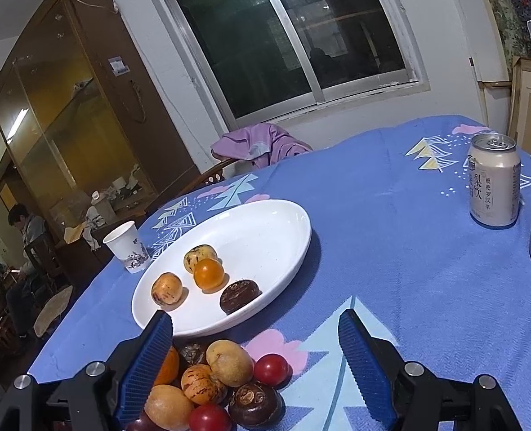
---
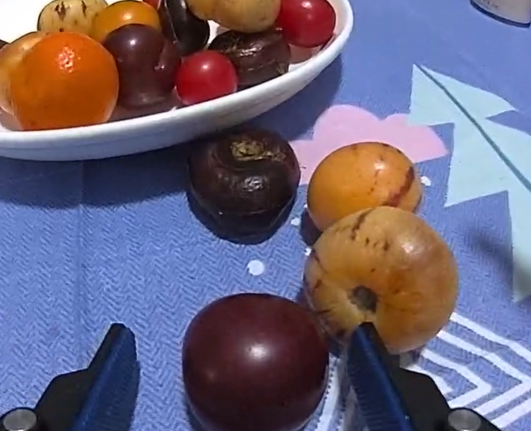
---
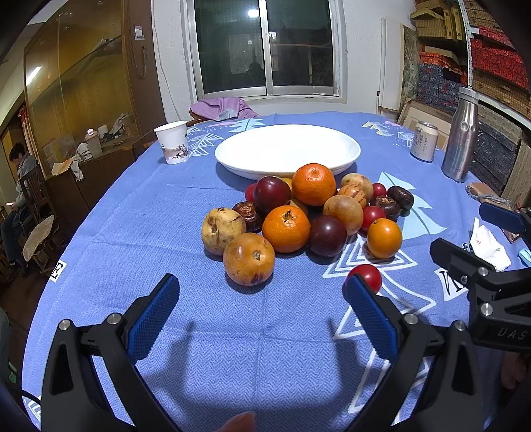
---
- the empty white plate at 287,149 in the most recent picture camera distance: 392 millimetres.
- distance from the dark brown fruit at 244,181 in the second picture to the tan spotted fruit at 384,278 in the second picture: 69 millimetres.
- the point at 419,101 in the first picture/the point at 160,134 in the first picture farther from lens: The point at 160,134 in the first picture.
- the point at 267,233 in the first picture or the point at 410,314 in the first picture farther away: The point at 267,233 in the first picture.
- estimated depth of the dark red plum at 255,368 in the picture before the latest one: 95 millimetres.
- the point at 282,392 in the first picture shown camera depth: 186 millimetres.
